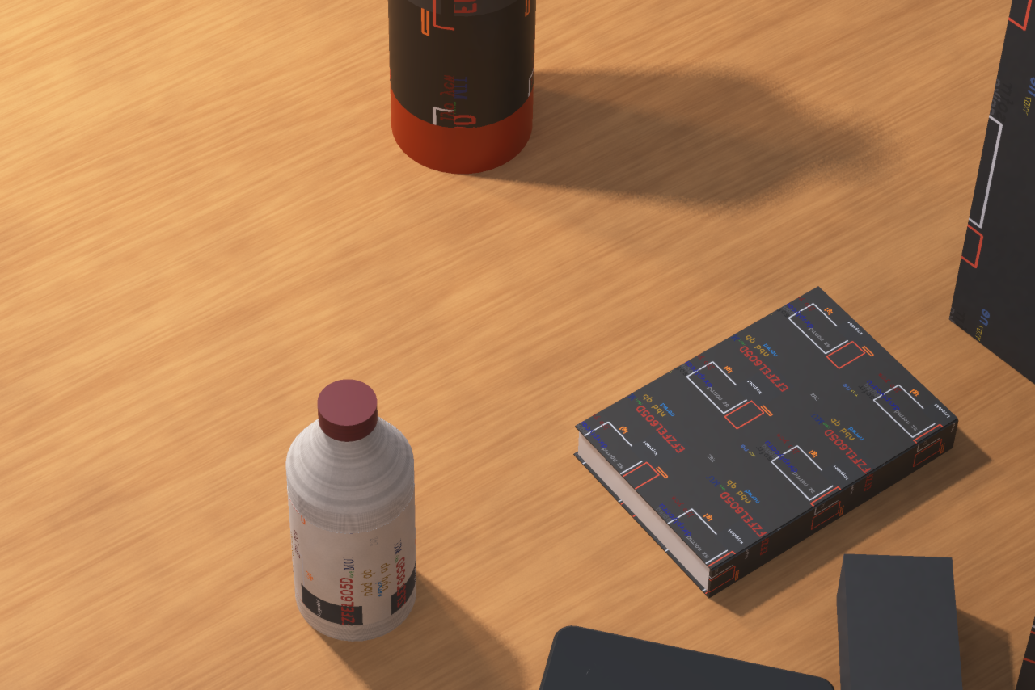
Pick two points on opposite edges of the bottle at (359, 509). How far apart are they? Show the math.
Physical span ≈ 6.4 cm
Edges: (289, 512), (414, 508)
Span in the image = √((414 - 289)² + (512 - 508)²) = 125 px
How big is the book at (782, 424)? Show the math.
Physical span ≈ 18.0 cm
Edges: (632, 517), (892, 357)
Span in the image = √((892 - 632)² + (517 - 357)²) = 305 px
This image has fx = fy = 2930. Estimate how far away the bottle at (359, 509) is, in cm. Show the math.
Distance = focal length · physical span / span in the image = 2930 · 6.4 / 125 = 150.0 cm
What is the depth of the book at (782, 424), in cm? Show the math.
Distance = focal length · physical span / span in the image = 2930 · 18.0 / 305 = 172.9 cm
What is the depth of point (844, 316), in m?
1.690
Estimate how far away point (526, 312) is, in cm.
172.3
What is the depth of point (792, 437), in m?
1.632
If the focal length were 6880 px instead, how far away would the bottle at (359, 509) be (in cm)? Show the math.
Distance = focal length · physical span / span in the image = 6880 · 6.4 / 125 = 352.3 cm
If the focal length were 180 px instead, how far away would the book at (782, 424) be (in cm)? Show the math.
Distance = focal length · physical span / span in the image = 180 · 18.0 / 305 = 10.6 cm
